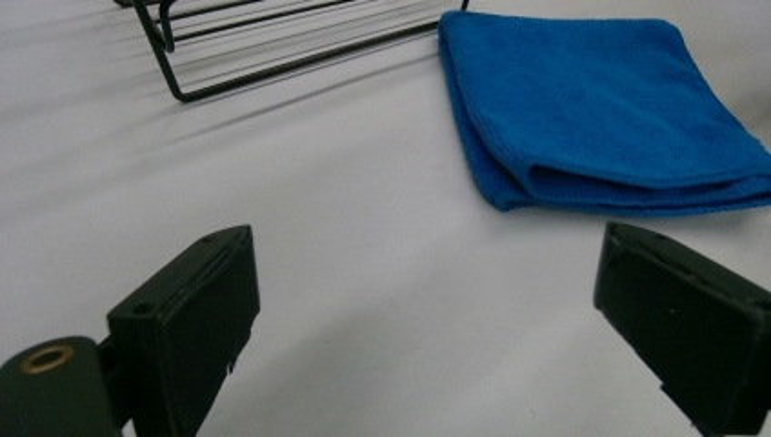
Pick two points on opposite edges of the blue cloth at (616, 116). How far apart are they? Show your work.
Real size: about 16.2 cm
Edge pixels: (454, 110), (737, 121)
Size in pixels = sqrt((737 - 454)^2 + (121 - 110)^2) = 283 px
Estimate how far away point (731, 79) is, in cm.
27.4
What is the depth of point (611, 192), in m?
0.18
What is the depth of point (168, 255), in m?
0.15
